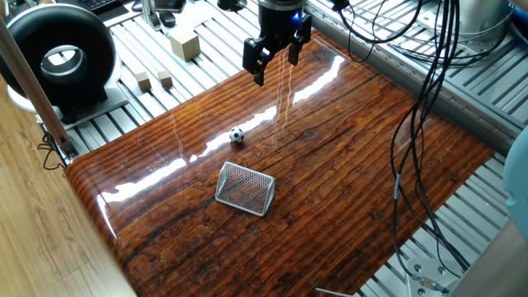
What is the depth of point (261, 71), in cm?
69.1
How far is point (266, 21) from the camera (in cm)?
62.2
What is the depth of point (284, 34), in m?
0.667
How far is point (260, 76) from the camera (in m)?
0.703
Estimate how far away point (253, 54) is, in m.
0.645
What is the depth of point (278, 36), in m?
0.660
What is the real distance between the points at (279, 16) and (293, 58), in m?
0.152
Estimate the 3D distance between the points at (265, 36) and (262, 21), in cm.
2.5
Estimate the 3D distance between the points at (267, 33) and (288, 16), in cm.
4.9
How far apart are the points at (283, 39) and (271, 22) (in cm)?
6.0
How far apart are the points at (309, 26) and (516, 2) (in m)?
0.383
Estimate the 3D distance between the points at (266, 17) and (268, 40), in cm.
4.1
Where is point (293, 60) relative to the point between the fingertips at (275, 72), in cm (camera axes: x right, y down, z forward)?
3.5, -2.5, 1.1
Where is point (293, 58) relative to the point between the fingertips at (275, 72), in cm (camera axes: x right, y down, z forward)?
3.4, -2.8, 0.8
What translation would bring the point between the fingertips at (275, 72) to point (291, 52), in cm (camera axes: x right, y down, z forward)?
3.1, -3.9, 0.1
